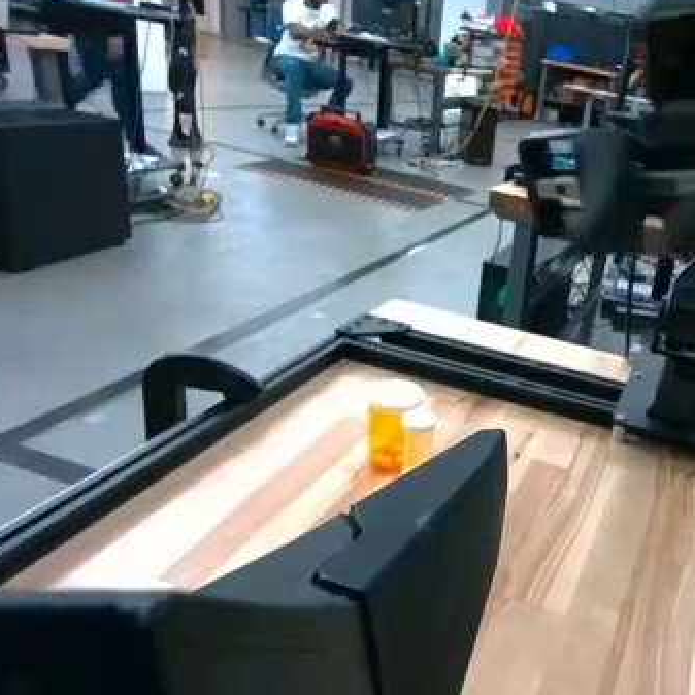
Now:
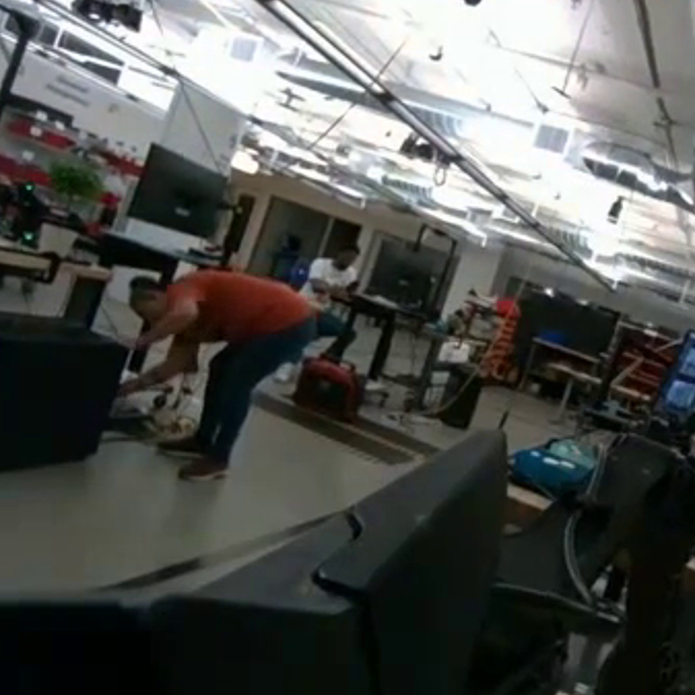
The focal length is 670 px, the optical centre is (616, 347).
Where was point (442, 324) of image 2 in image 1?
[440, 56]
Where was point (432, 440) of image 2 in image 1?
[457, 181]
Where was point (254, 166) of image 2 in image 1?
out of view
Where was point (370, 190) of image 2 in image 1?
out of view
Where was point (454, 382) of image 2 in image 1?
[467, 118]
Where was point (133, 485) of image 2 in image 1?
[176, 262]
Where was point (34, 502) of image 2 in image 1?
[90, 287]
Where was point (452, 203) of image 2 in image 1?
out of view
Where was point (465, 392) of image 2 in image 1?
[480, 127]
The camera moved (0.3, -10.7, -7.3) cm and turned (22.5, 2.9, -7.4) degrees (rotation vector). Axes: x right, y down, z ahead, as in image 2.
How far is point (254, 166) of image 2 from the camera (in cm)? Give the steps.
Match in image 1: out of view, so can't triangulate
Depth by eye ≈ 547.0 cm
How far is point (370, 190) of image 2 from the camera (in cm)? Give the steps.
Match in image 1: out of view, so can't triangulate
Depth by eye ≈ 564.7 cm
